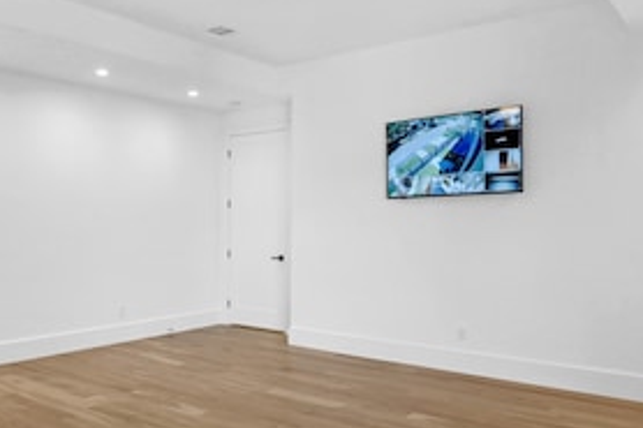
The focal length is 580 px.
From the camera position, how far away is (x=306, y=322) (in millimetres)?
6442

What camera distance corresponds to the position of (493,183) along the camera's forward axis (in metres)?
5.22

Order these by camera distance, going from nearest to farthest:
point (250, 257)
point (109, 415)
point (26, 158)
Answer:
point (109, 415) → point (26, 158) → point (250, 257)

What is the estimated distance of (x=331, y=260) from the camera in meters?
6.28

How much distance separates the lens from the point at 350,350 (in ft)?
19.9

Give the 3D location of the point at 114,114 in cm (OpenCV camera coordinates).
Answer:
(-241, -113, 659)

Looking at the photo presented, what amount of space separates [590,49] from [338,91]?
242cm

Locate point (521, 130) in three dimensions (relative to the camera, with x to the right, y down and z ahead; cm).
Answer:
(168, -70, 516)

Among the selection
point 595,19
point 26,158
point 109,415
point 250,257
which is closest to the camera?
point 109,415

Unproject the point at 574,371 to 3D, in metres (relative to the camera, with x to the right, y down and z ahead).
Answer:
(2.02, 1.28, 4.82)

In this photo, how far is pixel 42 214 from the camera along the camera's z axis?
19.3 ft

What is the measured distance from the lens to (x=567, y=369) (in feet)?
15.9

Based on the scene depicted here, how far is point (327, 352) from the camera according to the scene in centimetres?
614

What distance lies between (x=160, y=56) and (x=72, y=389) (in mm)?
3049

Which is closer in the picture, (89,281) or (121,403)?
(121,403)

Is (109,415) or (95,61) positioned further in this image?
(95,61)

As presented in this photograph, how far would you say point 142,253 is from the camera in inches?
270

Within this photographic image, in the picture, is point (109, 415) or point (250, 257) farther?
point (250, 257)

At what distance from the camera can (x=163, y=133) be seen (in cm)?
714

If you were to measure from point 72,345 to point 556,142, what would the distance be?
5125mm

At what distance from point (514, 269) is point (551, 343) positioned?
0.68m

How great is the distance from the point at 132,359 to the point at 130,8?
10.8 ft

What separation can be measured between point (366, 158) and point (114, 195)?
115 inches
